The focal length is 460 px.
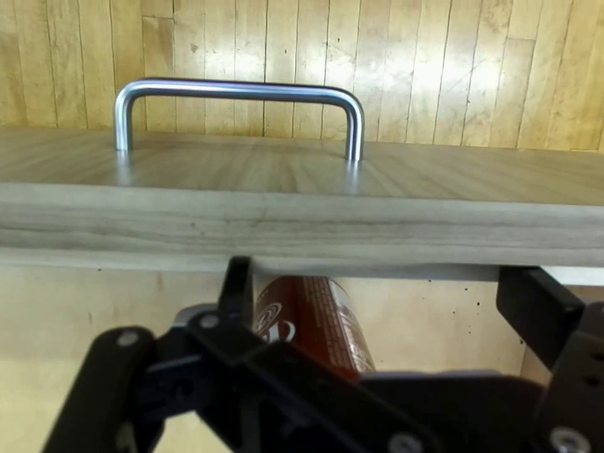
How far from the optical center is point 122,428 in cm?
8.3

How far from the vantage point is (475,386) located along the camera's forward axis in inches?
3.78

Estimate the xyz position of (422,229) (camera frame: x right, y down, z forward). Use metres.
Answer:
(0.038, 0.001, 0.145)

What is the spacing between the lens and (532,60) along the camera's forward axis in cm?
95.5

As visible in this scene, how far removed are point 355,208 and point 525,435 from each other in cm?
7.8

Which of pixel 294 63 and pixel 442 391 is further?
pixel 294 63

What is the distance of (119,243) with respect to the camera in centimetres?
14.3

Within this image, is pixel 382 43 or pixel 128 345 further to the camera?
pixel 382 43

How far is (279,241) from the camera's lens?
145 mm

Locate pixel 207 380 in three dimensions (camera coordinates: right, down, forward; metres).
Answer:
(-0.024, 0.039, 0.117)

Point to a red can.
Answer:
(312, 321)

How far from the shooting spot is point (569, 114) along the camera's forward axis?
3.250ft

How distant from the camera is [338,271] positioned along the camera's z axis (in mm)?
148

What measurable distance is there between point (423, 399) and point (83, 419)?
0.064 metres

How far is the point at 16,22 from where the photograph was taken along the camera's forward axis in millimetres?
866

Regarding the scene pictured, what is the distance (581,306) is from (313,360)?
3.18 inches

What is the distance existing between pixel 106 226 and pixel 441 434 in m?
0.110

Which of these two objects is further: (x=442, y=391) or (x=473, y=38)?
(x=473, y=38)
